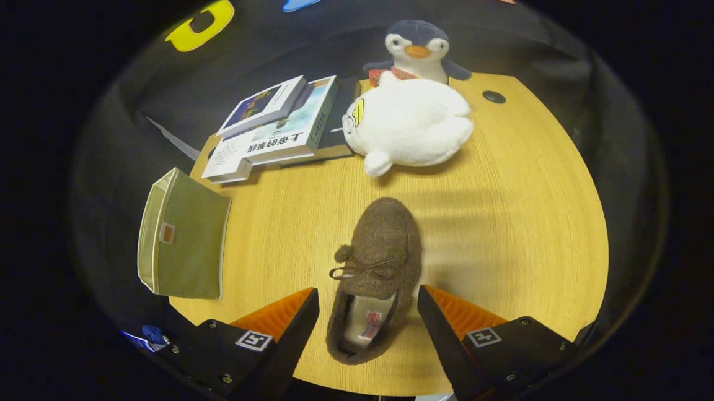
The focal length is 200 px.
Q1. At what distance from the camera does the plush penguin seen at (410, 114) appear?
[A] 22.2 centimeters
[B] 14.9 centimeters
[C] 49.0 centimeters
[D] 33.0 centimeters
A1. A

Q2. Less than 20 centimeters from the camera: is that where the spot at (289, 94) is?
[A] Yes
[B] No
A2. B

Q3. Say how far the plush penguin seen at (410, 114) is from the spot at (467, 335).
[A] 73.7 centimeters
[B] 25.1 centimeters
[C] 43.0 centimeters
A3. B

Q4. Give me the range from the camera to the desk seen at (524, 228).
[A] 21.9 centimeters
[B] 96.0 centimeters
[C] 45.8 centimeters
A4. A

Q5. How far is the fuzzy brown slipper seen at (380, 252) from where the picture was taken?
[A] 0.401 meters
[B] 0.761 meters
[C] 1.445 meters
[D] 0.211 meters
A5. D

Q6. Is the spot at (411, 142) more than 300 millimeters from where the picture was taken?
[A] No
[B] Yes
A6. A

